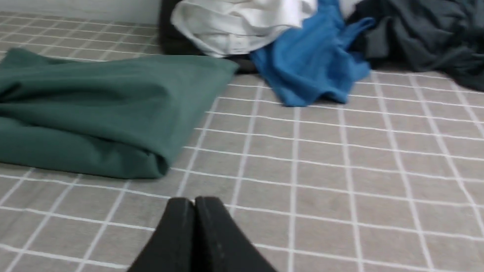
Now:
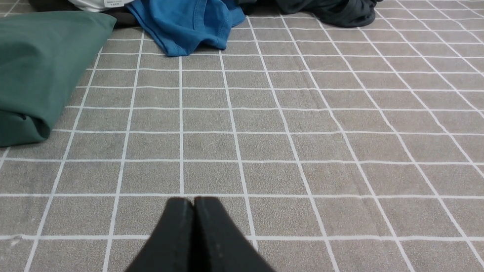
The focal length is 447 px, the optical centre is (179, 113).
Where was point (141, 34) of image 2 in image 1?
[260, 82]
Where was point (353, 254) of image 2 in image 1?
out of view
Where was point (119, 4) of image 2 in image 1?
[243, 52]
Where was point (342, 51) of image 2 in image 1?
[479, 116]
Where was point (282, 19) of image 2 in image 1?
[412, 76]
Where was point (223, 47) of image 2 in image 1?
[344, 101]
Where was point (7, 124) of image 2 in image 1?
[132, 158]
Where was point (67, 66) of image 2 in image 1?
[189, 108]
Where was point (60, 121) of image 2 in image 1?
[177, 160]
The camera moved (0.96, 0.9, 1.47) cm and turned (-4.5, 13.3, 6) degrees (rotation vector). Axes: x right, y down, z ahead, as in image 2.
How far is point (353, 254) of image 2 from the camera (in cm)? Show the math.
Match in image 1: out of view, so can't triangulate
Depth ≈ 29.2 cm
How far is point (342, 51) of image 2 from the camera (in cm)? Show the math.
Match in image 1: (479, 116)
Lens distortion: small
With the camera's turn undone = (479, 116) rotated by (4.5, -13.3, -6) degrees = (345, 59)
Disparity in y = 59 − 51 = 8 px, too small to triangulate
Depth ≈ 53.4 cm
